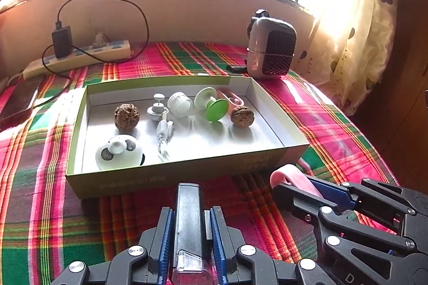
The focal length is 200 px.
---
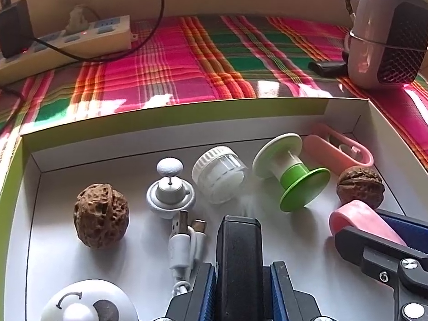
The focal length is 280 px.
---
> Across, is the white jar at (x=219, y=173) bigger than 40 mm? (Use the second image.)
no
